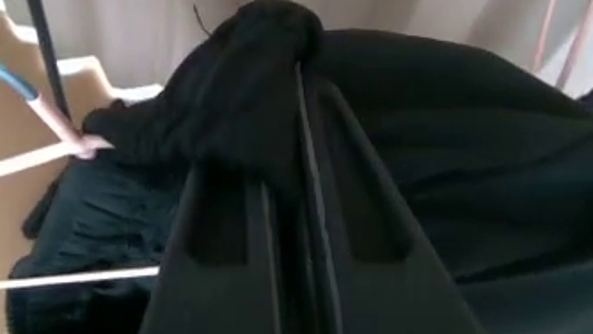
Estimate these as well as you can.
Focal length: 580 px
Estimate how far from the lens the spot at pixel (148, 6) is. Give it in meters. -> 1.095 meters
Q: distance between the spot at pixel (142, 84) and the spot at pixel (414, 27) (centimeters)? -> 74.4 centimeters
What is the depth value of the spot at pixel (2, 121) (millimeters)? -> 1397 millimeters
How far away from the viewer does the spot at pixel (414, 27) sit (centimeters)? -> 88.2 centimeters
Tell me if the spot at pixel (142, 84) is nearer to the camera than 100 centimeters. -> nope
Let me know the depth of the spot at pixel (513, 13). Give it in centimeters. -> 79.0 centimeters
